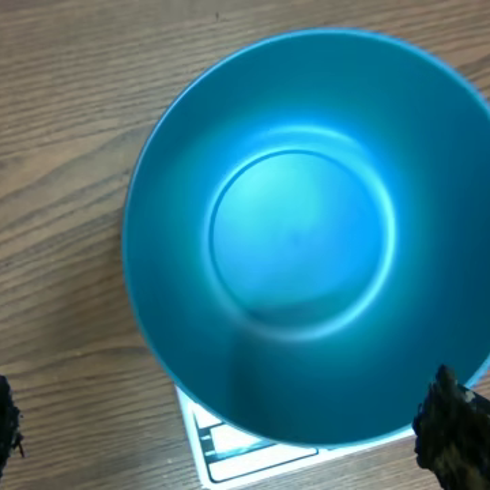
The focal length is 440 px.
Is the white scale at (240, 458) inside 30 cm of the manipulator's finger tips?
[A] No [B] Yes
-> B
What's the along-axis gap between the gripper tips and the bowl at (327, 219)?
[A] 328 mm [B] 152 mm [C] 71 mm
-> B
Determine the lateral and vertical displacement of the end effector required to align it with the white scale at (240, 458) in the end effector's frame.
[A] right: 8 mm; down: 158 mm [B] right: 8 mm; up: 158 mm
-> A
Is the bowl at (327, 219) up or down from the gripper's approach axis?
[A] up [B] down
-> B
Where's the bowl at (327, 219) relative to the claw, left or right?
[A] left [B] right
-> B
